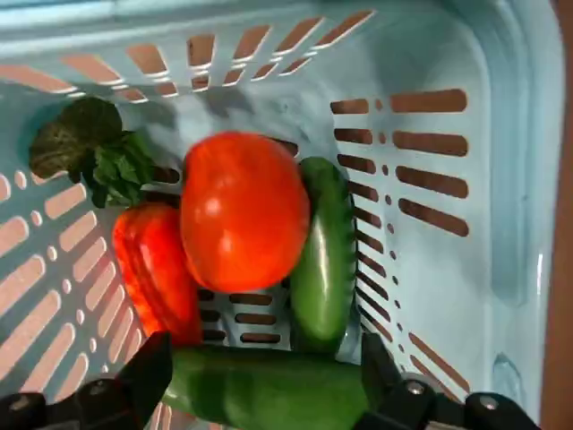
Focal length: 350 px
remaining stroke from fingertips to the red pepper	4.3 cm
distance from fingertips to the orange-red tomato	6.0 cm
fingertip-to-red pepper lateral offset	6.6 cm to the left
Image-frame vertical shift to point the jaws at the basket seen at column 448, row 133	up
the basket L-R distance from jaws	7.1 cm to the right
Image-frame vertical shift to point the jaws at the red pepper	up
